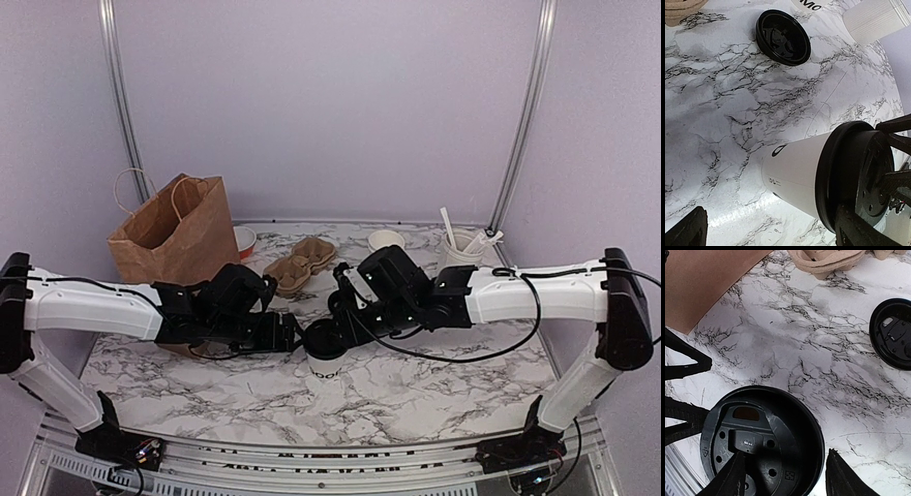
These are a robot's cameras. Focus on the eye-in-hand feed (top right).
The spare lid @ x=784, y=37 sits 236mm from the gripper's fingertips.
